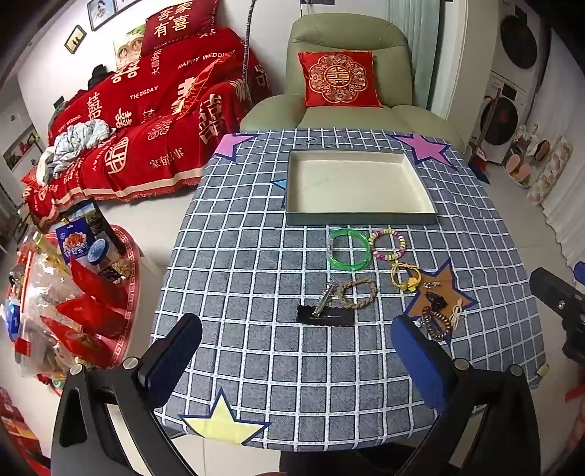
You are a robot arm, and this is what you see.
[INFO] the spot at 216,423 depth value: 23 cm.
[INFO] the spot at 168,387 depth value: 7 cm.
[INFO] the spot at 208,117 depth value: 88 cm.
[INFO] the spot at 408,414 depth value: 22 cm.
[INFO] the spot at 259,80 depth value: 125 cm.
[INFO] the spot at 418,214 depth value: 36 cm.
